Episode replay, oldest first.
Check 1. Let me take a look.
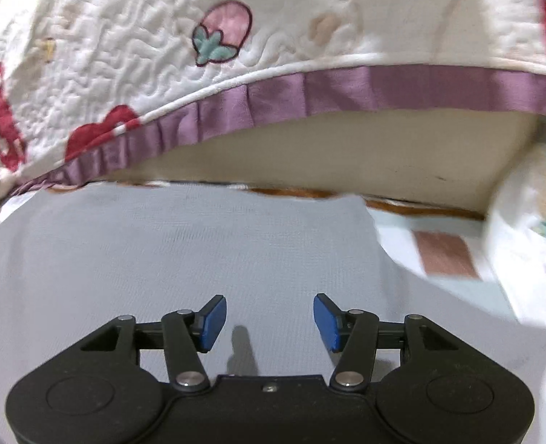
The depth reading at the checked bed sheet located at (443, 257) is 23 cm.
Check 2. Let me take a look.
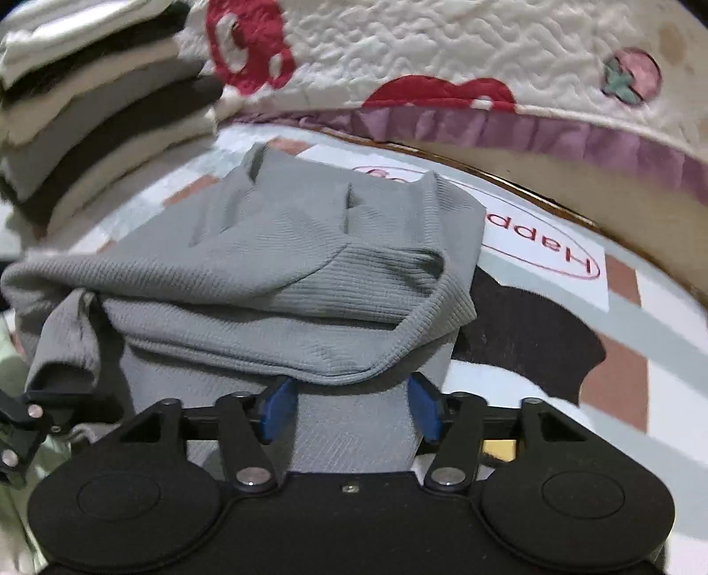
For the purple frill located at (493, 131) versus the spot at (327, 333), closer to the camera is the spot at (327, 333).
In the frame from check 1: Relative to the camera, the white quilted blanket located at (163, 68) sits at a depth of 25 cm.
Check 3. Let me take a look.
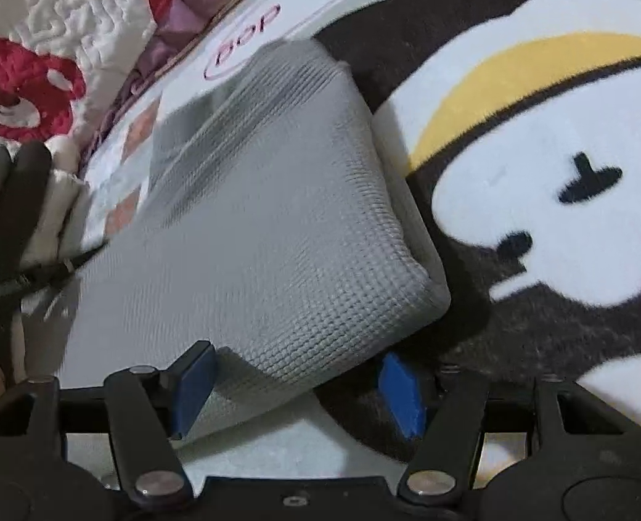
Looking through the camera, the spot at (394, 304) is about 12 cm away.
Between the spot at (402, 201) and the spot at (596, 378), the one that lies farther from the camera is the spot at (402, 201).
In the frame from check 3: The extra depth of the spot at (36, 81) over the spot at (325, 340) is 33 cm.
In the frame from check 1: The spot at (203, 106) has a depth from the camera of 27 cm.
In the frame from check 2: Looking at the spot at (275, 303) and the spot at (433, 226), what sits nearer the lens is the spot at (275, 303).
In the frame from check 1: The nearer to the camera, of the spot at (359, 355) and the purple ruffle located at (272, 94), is the spot at (359, 355).
